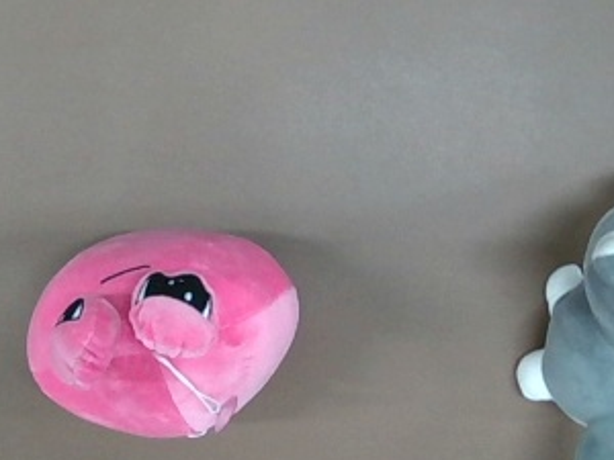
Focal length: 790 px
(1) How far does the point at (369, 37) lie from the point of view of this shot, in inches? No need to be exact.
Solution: 25 in.
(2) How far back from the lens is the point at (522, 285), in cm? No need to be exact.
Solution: 64 cm.
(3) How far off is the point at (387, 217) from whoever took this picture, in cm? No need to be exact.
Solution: 64 cm.
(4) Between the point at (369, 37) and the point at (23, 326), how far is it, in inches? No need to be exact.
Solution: 14 in.
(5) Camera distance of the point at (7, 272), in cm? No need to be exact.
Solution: 64 cm.
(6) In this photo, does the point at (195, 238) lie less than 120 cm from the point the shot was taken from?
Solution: Yes.
